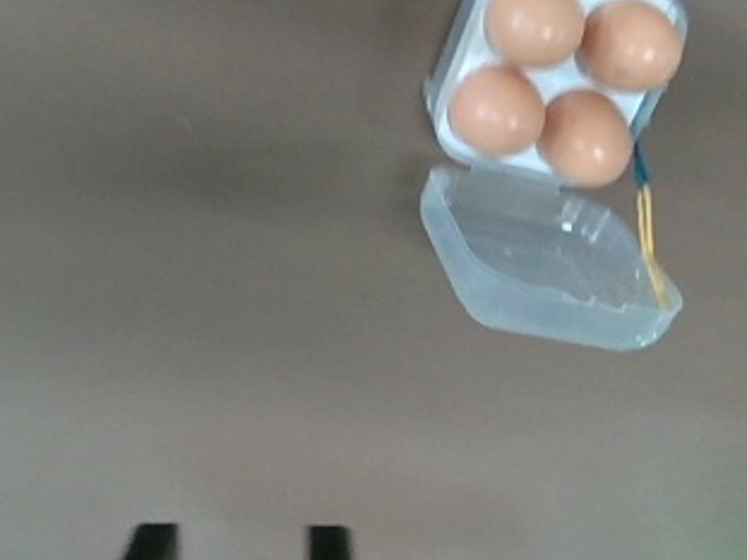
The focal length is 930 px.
What would you say the width of the egg at [589, 145] is?
(A) 0.7 in
(B) 0.4 in
(C) 1.9 in
(D) 1.2 in
Answer:
C
